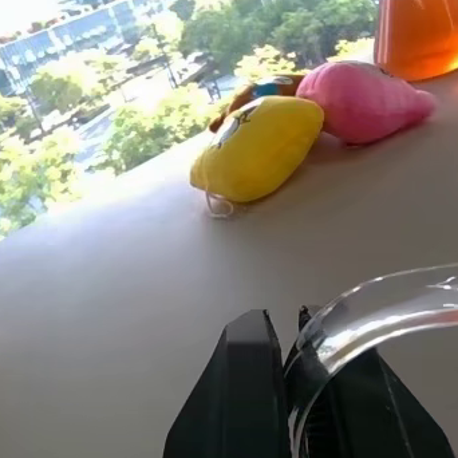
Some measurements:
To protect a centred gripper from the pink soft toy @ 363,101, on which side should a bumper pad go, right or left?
Right
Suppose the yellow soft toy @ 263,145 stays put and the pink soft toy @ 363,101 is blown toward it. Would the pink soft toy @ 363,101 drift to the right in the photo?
No
